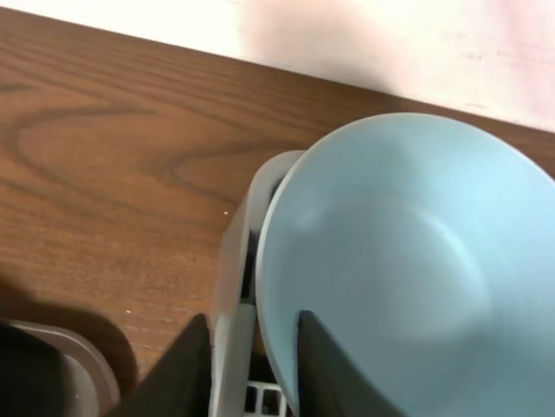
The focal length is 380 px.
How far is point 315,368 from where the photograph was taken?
0.068 m

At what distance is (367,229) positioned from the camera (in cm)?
13.7

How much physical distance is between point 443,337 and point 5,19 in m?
0.356

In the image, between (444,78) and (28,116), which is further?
(444,78)

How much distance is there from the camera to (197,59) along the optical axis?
0.292 m

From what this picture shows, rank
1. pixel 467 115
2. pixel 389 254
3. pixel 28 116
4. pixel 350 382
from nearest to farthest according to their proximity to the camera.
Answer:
pixel 350 382
pixel 389 254
pixel 28 116
pixel 467 115

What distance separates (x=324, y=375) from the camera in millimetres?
64

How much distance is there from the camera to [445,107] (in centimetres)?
32.1

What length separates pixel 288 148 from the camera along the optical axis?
0.926 feet

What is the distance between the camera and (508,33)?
0.822 ft

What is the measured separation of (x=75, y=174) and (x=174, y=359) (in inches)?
8.55

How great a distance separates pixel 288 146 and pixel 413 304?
0.564ft

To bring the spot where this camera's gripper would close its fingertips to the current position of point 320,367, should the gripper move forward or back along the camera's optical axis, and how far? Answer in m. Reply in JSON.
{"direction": "back", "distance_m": 0.028}

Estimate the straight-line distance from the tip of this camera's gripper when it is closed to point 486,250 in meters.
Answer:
0.097

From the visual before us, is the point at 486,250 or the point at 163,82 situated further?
the point at 163,82

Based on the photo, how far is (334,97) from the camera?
0.306 m

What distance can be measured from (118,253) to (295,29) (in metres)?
0.195

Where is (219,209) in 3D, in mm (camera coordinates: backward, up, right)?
(-256, 0, -41)

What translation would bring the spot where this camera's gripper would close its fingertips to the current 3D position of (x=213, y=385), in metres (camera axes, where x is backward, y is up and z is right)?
(-0.044, -0.032, -0.016)

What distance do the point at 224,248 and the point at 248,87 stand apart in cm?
13.8

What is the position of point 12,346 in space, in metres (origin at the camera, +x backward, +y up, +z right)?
(-0.200, -0.079, -0.151)

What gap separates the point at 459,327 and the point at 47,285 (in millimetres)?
218

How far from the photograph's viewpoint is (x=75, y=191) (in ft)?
0.784

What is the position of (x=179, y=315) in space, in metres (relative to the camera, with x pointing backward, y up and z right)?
(-0.228, -0.066, -0.061)

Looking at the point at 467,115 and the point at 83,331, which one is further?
the point at 467,115

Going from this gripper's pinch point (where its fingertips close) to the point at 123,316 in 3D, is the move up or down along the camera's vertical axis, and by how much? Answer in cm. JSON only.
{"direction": "down", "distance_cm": 3.1}

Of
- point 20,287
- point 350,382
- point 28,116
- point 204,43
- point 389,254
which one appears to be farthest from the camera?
point 204,43
